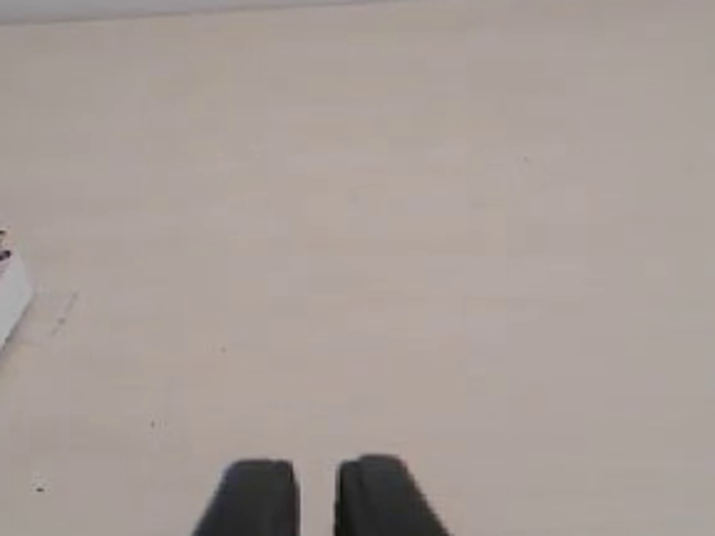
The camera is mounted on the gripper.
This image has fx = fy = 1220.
I want to know how far the surface at x=674, y=207 is from the surface at x=405, y=102. [mm] 151
What is the distance between the surface at x=408, y=177 and the surface at x=554, y=174, measured point to point, in mm? 63
If I'm looking through this camera, how far away is the surface at x=6, y=271, in mm? 458
Estimate how far from the lens the surface at x=592, y=410 is. [mm] 403
